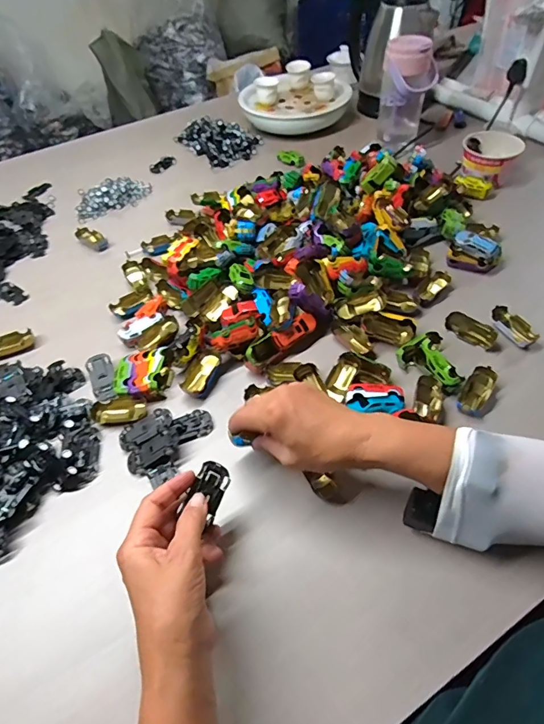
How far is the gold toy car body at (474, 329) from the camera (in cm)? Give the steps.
Endpoints: (445, 319), (498, 344)
Real size ≈ 7.5 cm
Apparent size = √((498 − 445)² + (344 − 319)²) = 59 px
Focal length ≈ 430 px
Distance from the camera = focal length × real size / apparent size = 430 × 7.5 / 59 = 54.7 cm
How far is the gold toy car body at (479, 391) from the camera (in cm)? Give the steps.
Endpoints: (490, 367), (465, 415)
Real size ≈ 6.1 cm
Apparent size = √((490 − 465)² + (415 − 367)²) = 54 px
Distance from the camera = focal length × real size / apparent size = 430 × 6.1 / 54 = 48.6 cm
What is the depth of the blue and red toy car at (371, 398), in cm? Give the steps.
Endpoints: (345, 397), (405, 400)
Real size ≈ 6.8 cm
Apparent size = √((405 − 345)² + (400 − 397)²) = 60 px
Distance from the camera = focal length × real size / apparent size = 430 × 6.8 / 60 = 48.7 cm
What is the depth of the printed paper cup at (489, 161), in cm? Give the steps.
Endpoints: (462, 148), (525, 148)
Real size ≈ 11.0 cm
Apparent size = 525 − 462 = 63 px
Distance from the camera = focal length × real size / apparent size = 430 × 11.0 / 63 = 75.1 cm
